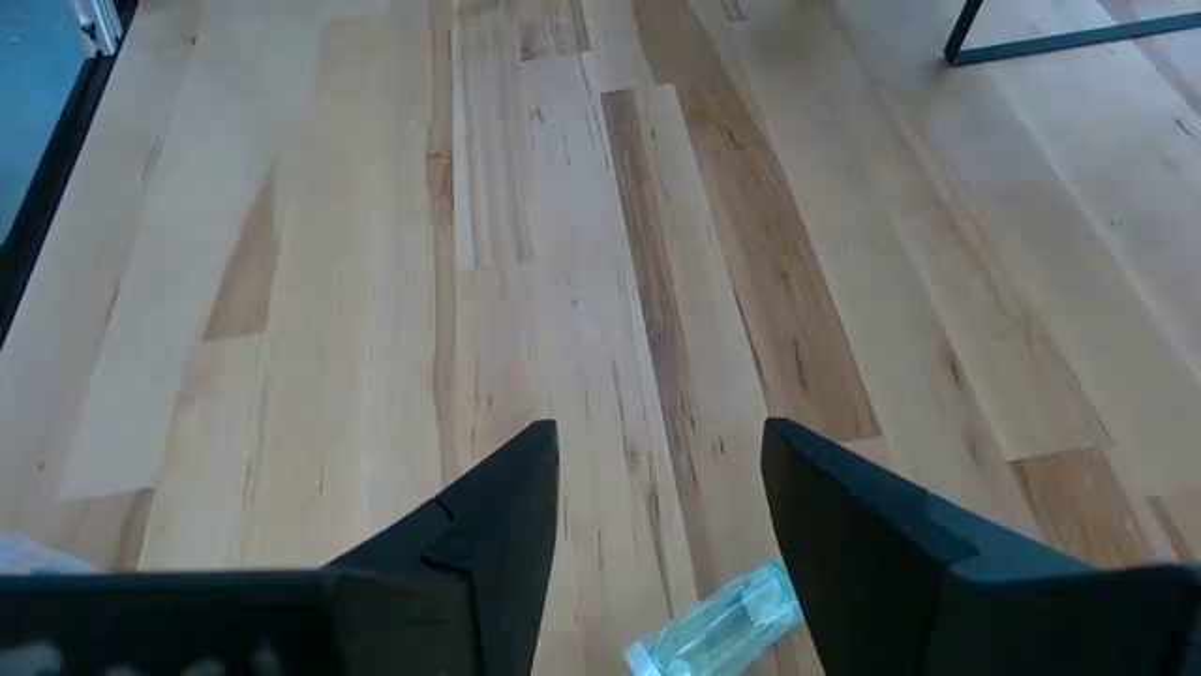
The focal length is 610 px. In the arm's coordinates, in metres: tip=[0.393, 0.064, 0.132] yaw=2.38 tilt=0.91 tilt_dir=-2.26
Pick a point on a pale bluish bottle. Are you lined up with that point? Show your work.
Pale bluish bottle: pixel (710, 641)
Spot straight below the gripper: (673, 578)
Offset right in the picture ≈ 0.011 m
Offset up in the picture ≈ -0.022 m
Picture right, in the arm's axes = (cos(yaw), sin(yaw)) = (cos(2.38), sin(2.38)) = (-0.724, 0.690)
Picture up, in the arm's axes = (-sin(yaw), cos(yaw)) = (-0.690, -0.724)
Move = offset right × picture right + offset up × picture up = 0.011 × (-0.724, 0.690) + (-0.022) × (-0.690, -0.724) = (0.007, 0.024) m
Goal = tip + move = (0.393, 0.064) + (0.007, 0.024) = (0.400, 0.088) m
Length of the move = √(0.007² + 0.024²) = 0.025 m
Lined up (within 0.02 m)? 0.025 ≥ 0.02, so no
